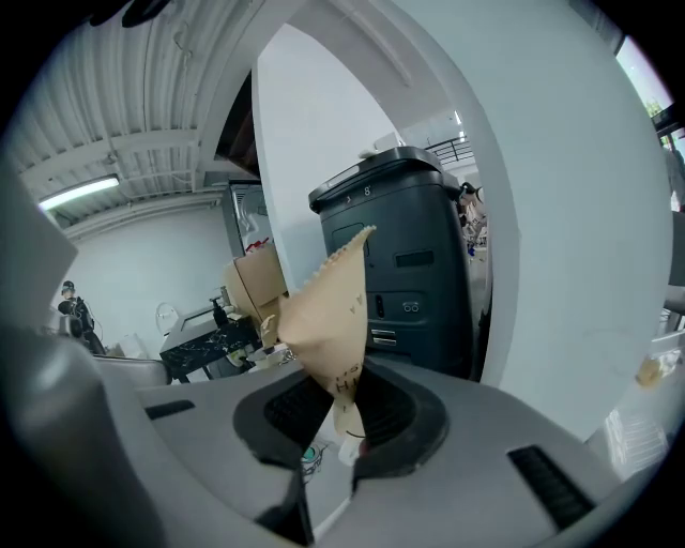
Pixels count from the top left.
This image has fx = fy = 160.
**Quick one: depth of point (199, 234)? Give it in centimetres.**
231.8 cm

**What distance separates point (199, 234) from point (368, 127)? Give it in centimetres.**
322.0 cm

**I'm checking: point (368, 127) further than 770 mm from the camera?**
Yes

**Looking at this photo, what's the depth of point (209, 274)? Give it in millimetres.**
2416 mm

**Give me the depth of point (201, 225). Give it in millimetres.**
2348 mm

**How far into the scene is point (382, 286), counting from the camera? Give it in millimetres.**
555 mm

